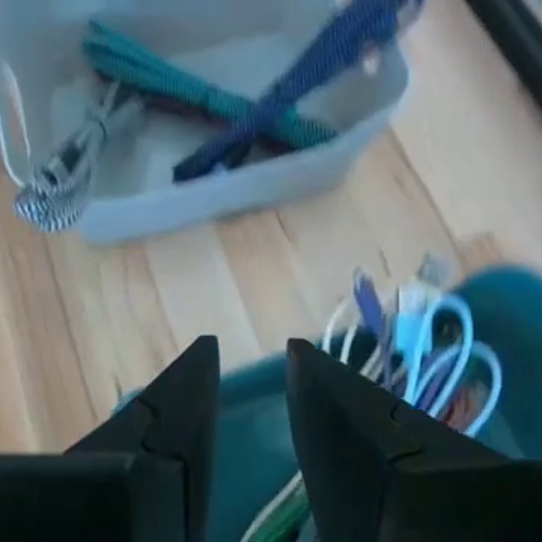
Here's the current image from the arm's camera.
* **the teal bin @ (x=532, y=322) offset from gripper (L/R):** Right by 12.8 centimetres.
* **the white bin @ (x=234, y=39) vert. offset from the tool axis, wrist cam:** Up by 8.7 centimetres.
* **TCP advance needed to reach the teal bin @ (x=532, y=322):** 9.2 centimetres.
* **the white bin @ (x=234, y=39) forward offset from fingertips along the gripper's pointing direction:** 26.0 centimetres.
